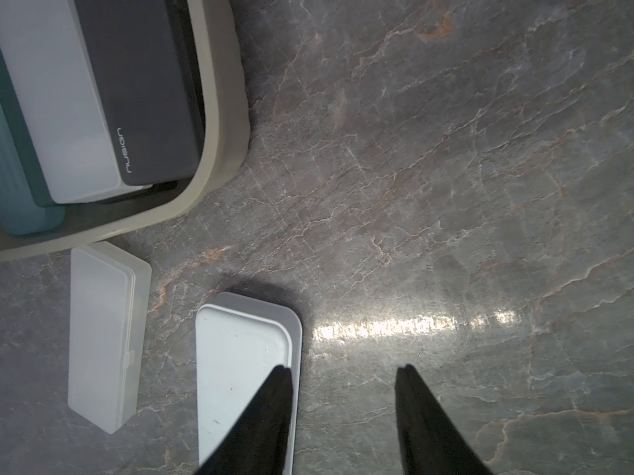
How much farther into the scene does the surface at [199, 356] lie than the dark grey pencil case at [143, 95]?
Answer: Roughly 6.8 centimeters farther from the camera.
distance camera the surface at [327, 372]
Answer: The depth is 23.7 centimeters.
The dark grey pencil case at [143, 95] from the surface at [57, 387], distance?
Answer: It's about 40.4 centimeters.
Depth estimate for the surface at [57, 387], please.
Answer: The depth is 37.9 centimeters.
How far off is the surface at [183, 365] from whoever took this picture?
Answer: I'd say 29.5 centimeters.
